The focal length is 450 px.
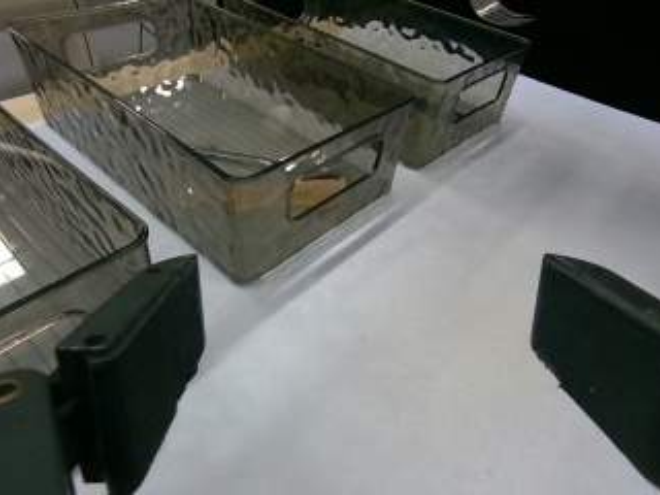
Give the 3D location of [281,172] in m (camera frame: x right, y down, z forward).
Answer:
(-0.024, -0.038, 0.226)

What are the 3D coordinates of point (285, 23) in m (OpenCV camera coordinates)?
(-0.039, -0.195, 0.389)

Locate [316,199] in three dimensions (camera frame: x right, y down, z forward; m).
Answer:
(-0.009, -0.033, 0.307)

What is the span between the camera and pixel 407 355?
23.8 centimetres

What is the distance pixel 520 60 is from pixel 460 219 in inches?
7.20

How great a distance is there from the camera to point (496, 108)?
1.373 feet

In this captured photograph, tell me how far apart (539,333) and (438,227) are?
0.753 feet

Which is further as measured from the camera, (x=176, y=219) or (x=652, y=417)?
(x=176, y=219)

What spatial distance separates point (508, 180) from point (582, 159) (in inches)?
3.75

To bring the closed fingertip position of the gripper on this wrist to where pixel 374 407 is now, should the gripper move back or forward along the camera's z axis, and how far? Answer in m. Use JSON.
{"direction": "forward", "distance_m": 0.101}

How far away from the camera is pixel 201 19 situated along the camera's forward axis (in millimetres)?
408

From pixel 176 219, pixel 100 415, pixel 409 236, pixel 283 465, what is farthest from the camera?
pixel 409 236

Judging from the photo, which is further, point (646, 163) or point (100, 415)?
point (646, 163)

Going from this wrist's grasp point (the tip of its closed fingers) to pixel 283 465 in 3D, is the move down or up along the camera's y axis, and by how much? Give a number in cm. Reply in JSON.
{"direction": "down", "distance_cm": 8.6}

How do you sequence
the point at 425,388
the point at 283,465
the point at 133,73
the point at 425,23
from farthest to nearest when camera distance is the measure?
the point at 425,23
the point at 133,73
the point at 425,388
the point at 283,465

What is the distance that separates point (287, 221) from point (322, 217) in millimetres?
34

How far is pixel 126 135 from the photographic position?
267mm

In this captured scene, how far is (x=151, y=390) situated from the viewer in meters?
0.072

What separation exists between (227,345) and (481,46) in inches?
14.56

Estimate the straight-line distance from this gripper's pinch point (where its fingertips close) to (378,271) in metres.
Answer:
0.169

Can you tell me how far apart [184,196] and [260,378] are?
0.358 feet

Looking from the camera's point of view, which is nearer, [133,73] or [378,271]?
[378,271]

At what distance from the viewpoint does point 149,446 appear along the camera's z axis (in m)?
0.071

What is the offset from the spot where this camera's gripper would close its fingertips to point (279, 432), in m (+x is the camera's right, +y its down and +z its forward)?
(-0.033, 0.076, 0.089)

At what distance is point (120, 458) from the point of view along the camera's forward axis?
65mm

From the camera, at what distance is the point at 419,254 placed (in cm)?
29.6

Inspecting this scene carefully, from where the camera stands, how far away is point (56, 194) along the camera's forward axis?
0.793ft
